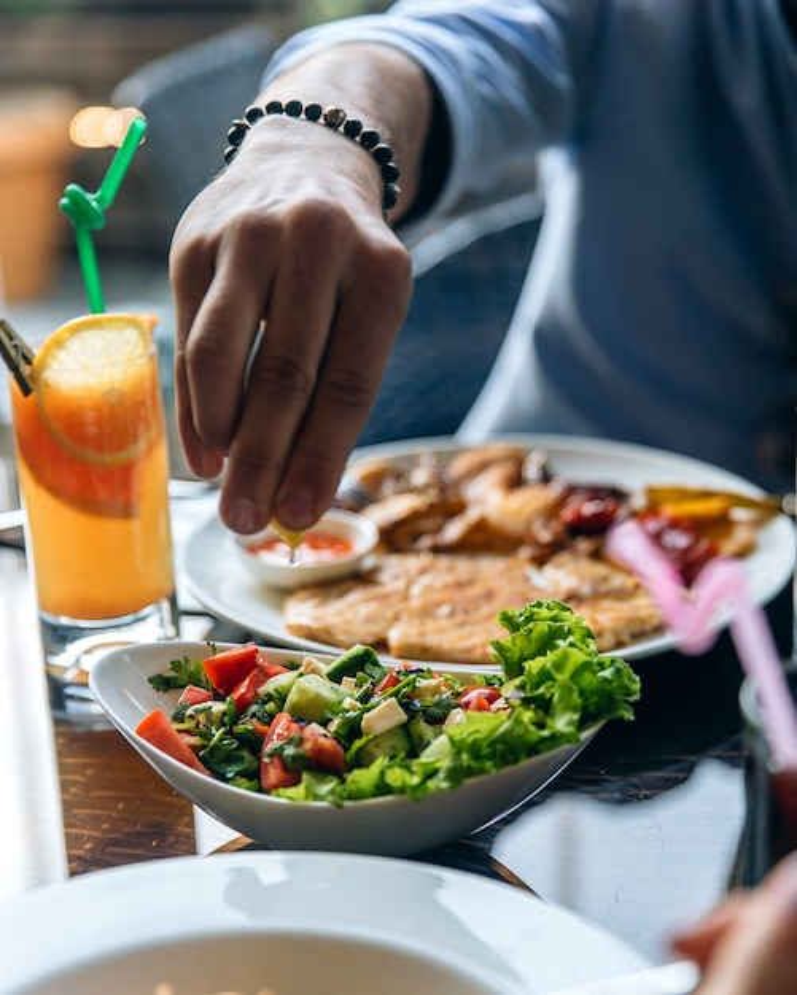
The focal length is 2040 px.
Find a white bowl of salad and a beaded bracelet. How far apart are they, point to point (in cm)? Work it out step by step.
White bowl of salad: pixel (363, 730), depth ≈ 66.3 cm
Beaded bracelet: pixel (331, 123), depth ≈ 81.6 cm
Gap across the image ≈ 22.6 cm
Depth gap = 81.6 - 66.3 = 15.3 cm
Distance = √(gap across the image² + depth gap²) = √(22.6² + 15.3²) = 27.3 cm
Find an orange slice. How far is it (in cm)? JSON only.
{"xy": [96, 388], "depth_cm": 78.8}
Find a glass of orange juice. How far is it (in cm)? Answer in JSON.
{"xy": [94, 498], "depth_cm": 79.8}
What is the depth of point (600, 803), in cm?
71.4
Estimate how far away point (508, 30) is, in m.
1.092
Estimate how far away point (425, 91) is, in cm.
97.8
